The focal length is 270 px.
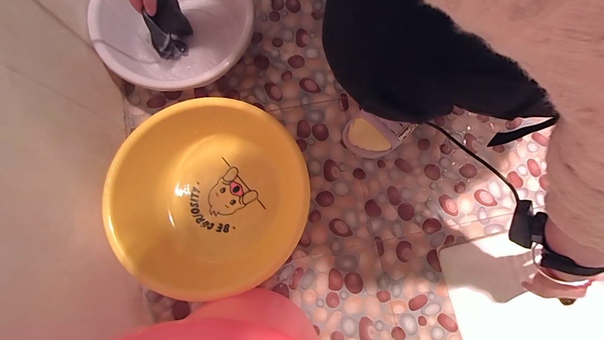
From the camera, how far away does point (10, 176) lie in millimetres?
293

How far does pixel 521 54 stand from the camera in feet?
0.426

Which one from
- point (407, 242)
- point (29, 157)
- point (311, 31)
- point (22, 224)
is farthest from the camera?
point (311, 31)

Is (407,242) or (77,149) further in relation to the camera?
(407,242)

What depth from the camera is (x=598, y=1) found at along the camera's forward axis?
9.6 cm

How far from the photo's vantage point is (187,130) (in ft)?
1.581

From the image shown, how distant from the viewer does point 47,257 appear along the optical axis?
1.044 ft

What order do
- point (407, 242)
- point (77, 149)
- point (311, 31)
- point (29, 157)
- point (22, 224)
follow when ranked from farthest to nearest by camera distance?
1. point (311, 31)
2. point (407, 242)
3. point (77, 149)
4. point (29, 157)
5. point (22, 224)

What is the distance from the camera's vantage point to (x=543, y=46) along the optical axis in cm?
11.5

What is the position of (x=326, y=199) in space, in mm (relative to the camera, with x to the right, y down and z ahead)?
(49, 58, 527)

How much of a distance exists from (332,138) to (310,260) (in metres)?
0.243

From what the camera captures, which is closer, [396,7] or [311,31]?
[396,7]

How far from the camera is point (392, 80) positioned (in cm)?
22.6

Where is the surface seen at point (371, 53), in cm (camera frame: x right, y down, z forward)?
(5.8, -9.7, 22.3)

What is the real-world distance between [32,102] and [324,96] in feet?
1.492

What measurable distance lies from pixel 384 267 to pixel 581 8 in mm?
479

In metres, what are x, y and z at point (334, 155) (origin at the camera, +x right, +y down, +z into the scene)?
(0.067, -0.030, 0.545)

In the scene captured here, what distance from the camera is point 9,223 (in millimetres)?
278

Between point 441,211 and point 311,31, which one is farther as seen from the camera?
point 311,31

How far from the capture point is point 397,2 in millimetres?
207

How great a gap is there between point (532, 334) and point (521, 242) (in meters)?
0.601

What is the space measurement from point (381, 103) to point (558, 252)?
308 millimetres

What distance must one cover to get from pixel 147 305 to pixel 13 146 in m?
0.320
